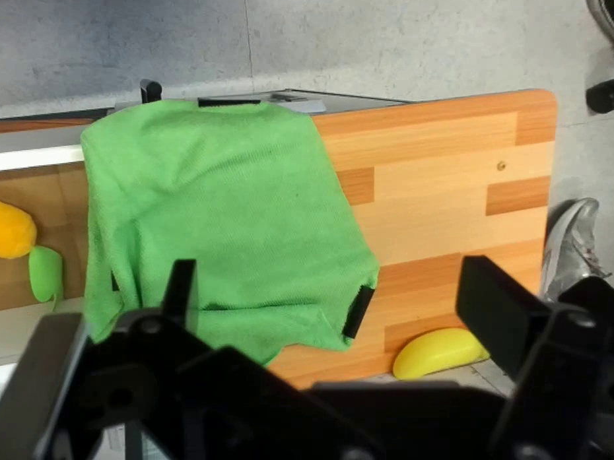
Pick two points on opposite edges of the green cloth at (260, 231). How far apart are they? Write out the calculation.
True size: about 22.2 cm
Endpoints: (88, 234), (360, 230)
Apparent size = sqrt((360 - 88)^2 + (234 - 230)^2) = 272 px
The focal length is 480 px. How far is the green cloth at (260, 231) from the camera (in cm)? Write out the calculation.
Distance from the camera = focal length * true size / apparent size = 480 * 22.2 / 272 = 39.2 cm
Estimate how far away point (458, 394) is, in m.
0.09
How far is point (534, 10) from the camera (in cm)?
101.9
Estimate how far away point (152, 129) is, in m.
0.35
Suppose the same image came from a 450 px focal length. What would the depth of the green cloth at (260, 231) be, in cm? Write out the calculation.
Distance from the camera = focal length * true size / apparent size = 450 * 22.2 / 272 = 36.7 cm
